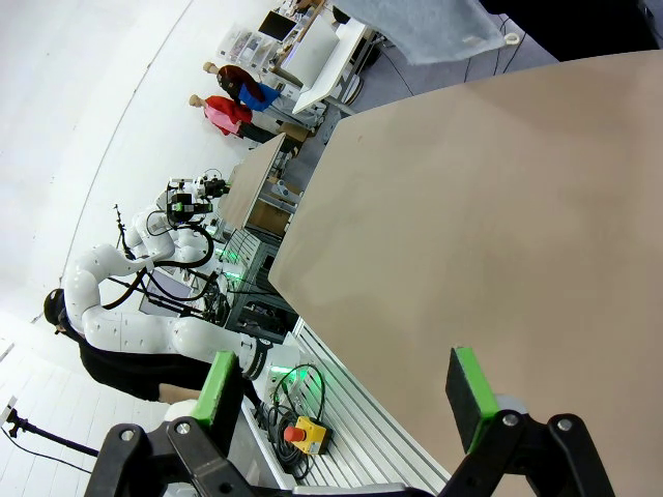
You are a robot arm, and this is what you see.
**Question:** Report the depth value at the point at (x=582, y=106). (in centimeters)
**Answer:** 40.5 centimetres, roughly.

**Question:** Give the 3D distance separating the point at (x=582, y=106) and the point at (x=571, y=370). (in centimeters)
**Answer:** It comes to 34.7 centimetres.

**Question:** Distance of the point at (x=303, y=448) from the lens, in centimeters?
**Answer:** About 80.5 centimetres.

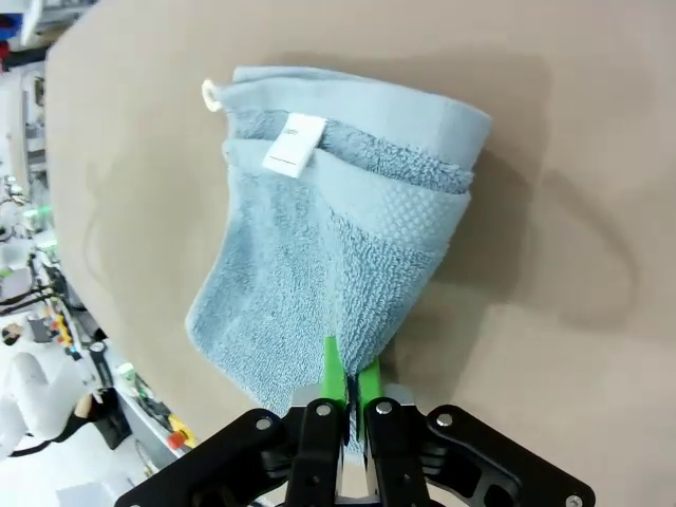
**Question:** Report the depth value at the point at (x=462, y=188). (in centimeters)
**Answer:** 12.2 centimetres, roughly.

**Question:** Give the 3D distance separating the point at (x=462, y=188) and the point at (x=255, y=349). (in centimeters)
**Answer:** It comes to 14.8 centimetres.

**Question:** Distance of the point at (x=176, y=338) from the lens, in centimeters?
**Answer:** About 40.5 centimetres.

